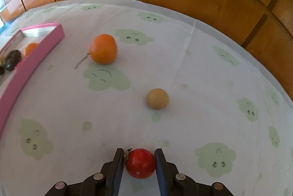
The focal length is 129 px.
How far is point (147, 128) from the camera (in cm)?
14.1
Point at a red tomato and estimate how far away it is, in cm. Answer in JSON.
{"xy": [141, 165], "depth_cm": 10.7}
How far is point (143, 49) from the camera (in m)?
0.183
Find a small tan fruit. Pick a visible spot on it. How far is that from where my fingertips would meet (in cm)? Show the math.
Where the fingertips would meet: at (140, 152), depth ~ 12.9 cm
Small tan fruit: at (157, 98), depth ~ 13.6 cm
Forward = object depth - fingertip depth = 13.6 - 12.9 = 0.7 cm
Right of the fingertips ~ 1.9 cm
Down from the fingertips ~ -5.6 cm
Distance = sqrt(forward**2 + right**2 + down**2) = sqrt(0.7**2 + 1.9**2 + (-5.6)**2) = 6.0 cm
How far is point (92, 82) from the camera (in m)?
0.154
